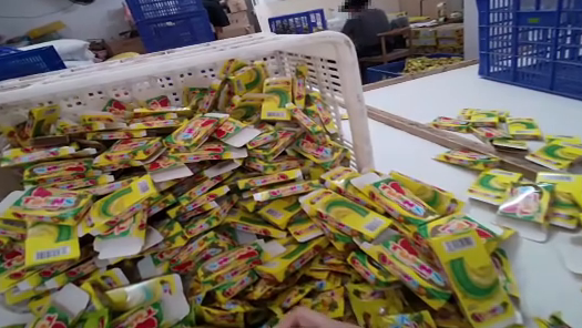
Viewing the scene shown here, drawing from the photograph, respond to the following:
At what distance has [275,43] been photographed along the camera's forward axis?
1.422 ft

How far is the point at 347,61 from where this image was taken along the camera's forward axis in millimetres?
487

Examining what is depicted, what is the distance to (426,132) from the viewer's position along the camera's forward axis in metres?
0.901

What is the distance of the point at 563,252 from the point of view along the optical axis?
1.815 ft

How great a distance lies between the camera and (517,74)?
1209 millimetres

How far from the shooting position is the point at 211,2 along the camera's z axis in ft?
12.859

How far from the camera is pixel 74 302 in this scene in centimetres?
49.1

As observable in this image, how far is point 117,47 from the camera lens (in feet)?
17.182

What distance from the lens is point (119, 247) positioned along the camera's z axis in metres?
0.479
